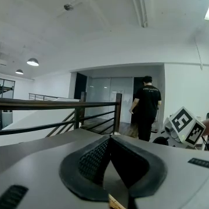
I'm trying to figure out if the spot at (133, 83) or the spot at (104, 32) is closer to the camera. Which? Answer: The spot at (104, 32).
From where the camera is, is the spot at (50, 128) the more distant one compared to the spot at (42, 71)? Answer yes or no. Answer: No.
I want the one farther from the camera, the spot at (93, 39) or the spot at (93, 82). Answer: The spot at (93, 82).
If I'm looking through this camera, how far away is the spot at (35, 72)? [feet] Answer: 16.7 ft.
Find the distance between the spot at (50, 128) and the spot at (93, 39). [feet] Answer: 11.2 ft.
